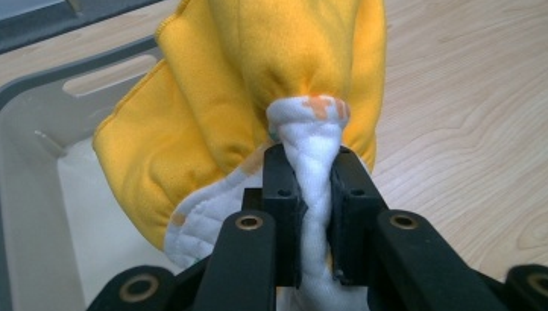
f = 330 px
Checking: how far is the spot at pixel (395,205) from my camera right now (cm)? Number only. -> 30.9
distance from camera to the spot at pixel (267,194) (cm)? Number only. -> 7.9
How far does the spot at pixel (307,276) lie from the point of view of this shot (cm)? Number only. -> 8.5
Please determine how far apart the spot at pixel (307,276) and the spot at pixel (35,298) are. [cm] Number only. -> 22.1
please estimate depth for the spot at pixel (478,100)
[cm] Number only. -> 36.7
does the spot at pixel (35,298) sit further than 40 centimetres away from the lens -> No.
